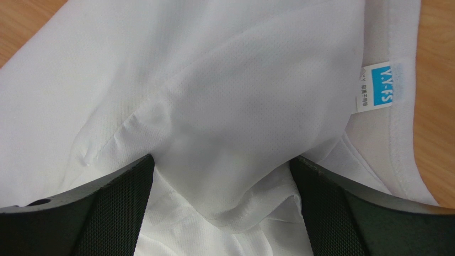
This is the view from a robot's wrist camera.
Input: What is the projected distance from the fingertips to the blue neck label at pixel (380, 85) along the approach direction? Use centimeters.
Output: Roughly 1.5 cm
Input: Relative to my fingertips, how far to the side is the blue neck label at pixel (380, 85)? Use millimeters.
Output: Right: 86 mm
